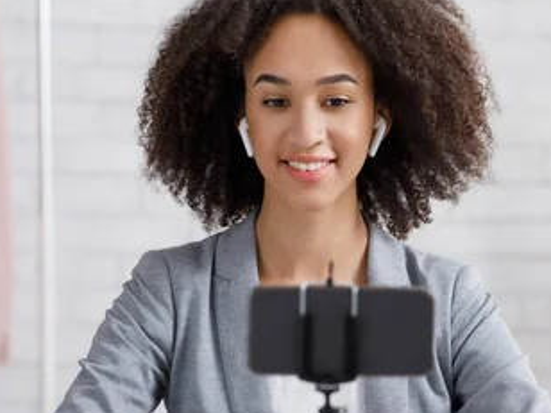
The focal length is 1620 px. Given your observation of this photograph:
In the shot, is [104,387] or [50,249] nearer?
[104,387]

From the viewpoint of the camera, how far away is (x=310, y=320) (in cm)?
120

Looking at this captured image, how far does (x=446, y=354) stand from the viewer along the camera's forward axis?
1998mm

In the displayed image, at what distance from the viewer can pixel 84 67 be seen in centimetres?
370

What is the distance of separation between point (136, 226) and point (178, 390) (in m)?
1.68

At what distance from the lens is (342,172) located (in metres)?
1.99

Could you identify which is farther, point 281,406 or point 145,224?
point 145,224

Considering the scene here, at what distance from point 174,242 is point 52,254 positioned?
0.90 feet

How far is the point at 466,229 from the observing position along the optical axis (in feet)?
12.2

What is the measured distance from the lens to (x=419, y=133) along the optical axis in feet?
6.85

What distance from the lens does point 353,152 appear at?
6.51ft

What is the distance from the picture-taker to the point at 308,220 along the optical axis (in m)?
2.05

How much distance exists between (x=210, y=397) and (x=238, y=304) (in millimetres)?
124

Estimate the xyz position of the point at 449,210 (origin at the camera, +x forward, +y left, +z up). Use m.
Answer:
(3.66, -0.40, -0.01)

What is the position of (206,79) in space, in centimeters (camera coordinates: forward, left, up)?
(212, 9, 17)

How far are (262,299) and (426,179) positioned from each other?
985mm

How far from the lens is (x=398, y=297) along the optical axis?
1198mm

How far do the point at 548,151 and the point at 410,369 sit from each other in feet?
8.51

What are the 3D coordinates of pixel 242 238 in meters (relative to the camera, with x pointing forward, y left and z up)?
(2.07, 0.04, -0.04)

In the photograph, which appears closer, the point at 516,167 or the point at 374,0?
the point at 374,0

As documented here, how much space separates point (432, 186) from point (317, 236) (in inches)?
8.0
